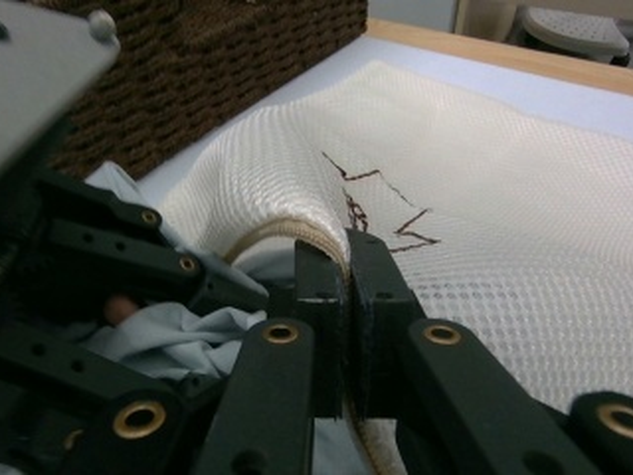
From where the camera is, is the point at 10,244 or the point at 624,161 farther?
the point at 624,161

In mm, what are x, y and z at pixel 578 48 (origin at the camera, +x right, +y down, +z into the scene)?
(879, -635, 1468)

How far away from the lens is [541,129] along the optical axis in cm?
30.0

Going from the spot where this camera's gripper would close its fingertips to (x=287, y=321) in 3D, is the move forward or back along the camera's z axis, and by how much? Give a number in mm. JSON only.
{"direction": "back", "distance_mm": 39}

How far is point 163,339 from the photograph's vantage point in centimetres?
12.0

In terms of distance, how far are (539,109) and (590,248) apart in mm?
142

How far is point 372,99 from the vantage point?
0.344 m

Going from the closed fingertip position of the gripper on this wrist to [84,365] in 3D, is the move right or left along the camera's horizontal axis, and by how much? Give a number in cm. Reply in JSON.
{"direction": "left", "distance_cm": 5.2}

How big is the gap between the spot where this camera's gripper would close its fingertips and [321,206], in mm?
16

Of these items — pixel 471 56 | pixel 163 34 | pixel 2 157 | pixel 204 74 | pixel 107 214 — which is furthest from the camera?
pixel 471 56

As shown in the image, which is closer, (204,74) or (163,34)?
(163,34)

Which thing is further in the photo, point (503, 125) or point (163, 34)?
point (503, 125)

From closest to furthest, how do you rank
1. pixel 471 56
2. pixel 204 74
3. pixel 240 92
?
1. pixel 204 74
2. pixel 240 92
3. pixel 471 56

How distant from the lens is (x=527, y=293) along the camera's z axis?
13.2 centimetres

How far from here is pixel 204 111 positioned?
0.317 m

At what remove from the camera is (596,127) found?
30.6cm

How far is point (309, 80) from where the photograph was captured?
1.258 ft

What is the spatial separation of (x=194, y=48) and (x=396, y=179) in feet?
0.532

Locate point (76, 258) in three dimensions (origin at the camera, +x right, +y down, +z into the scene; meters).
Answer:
(-0.075, 0.006, 0.131)

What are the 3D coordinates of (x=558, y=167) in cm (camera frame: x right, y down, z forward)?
(15.2, -4.4, 27.4)

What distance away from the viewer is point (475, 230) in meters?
0.240

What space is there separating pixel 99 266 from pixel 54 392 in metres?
0.058

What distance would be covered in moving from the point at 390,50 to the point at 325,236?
0.369m

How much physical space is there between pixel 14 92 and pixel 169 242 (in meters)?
0.088

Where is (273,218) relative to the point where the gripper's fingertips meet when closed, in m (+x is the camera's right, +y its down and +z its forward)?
(-0.016, -0.012, 0.006)

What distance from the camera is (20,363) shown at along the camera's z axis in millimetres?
98
